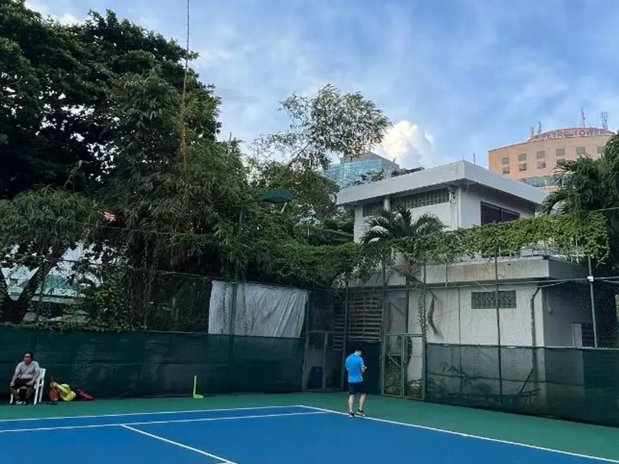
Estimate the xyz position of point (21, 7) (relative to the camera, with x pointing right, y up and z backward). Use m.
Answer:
(-8.34, 6.58, -18.25)

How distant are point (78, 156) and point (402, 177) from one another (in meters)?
11.9

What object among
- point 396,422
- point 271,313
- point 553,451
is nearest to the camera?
point 553,451

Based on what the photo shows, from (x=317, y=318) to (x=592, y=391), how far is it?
965 cm

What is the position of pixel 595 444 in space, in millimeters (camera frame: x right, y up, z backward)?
(5013, -3678, -11057)

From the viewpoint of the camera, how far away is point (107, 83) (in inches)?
778

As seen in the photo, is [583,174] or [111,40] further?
[111,40]

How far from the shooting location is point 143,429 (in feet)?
38.2

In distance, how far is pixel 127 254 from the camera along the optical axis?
17.4 meters

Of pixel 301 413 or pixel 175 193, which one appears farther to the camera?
pixel 175 193

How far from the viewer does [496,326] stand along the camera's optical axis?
725 inches

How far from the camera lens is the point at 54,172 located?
18575 mm

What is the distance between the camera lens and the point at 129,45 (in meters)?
21.2

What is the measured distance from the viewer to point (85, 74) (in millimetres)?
19501

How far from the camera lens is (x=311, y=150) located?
30140 mm

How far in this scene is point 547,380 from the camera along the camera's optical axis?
14.3 m

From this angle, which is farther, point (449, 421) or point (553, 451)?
point (449, 421)

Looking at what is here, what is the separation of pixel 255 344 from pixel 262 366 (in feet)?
2.36

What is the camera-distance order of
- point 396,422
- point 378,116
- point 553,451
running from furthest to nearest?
1. point 378,116
2. point 396,422
3. point 553,451

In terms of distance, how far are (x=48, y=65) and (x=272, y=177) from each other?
10.6m

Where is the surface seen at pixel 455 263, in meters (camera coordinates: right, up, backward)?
(4.56, -0.95, -19.35)

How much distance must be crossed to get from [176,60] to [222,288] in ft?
28.2

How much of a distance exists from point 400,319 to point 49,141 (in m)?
12.3
